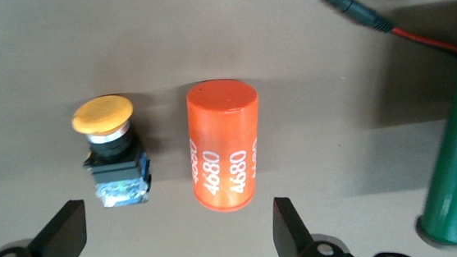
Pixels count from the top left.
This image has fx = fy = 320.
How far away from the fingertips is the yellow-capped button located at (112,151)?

7.1 cm.

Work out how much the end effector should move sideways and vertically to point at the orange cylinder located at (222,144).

Right by 2.4 cm / up by 2.3 cm.

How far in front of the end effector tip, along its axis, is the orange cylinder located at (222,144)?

3.5 cm.

